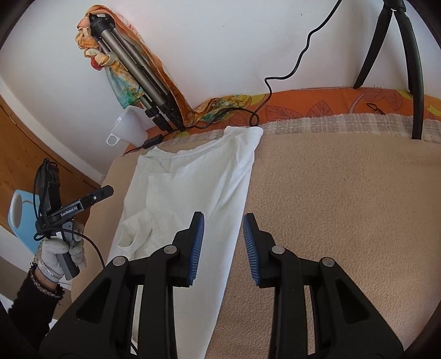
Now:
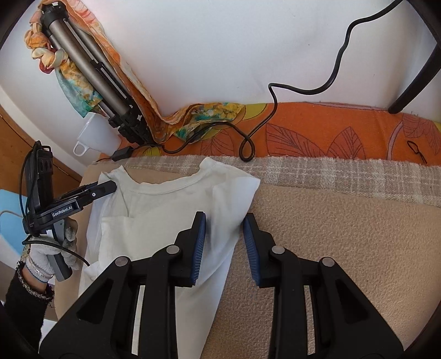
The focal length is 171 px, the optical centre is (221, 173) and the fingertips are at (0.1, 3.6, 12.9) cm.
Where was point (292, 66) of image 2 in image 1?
[278, 65]
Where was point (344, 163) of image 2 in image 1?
[316, 119]
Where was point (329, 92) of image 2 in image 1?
[307, 81]
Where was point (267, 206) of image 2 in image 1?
[269, 145]
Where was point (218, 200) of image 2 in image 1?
[239, 142]
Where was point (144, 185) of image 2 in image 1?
[180, 152]
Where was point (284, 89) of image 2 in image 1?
[274, 80]
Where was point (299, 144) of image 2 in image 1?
[288, 114]
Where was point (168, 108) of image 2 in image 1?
[194, 104]
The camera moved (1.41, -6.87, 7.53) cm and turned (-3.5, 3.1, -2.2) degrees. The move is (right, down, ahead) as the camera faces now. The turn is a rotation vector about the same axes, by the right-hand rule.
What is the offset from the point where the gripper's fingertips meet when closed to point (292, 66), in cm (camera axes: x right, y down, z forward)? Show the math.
Match in image 1: (278, 65)
Lens distortion: too large to triangulate
Depth by eye ≈ 13.6 cm
Right of the camera ≈ 7.1 cm
Down from the camera ≈ -10.8 cm
Offset = (right, down, depth) - fingertips = (7.1, -10.8, 13.6) - (0.1, 3.6, 12.9) = (7.0, -14.4, 0.7) cm
Between the fingers? no
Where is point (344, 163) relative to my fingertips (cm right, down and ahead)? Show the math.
Match in image 1: (316, 119)
Lens distortion: too large to triangulate
Depth by eye ≈ 11.4 cm
Right of the camera ≈ 10.1 cm
Down from the camera ≈ -0.8 cm
Offset = (right, down, depth) - fingertips = (10.1, -0.8, 11.4) - (0.1, 3.6, 12.9) = (10.0, -4.4, -1.5) cm
Between the fingers? no
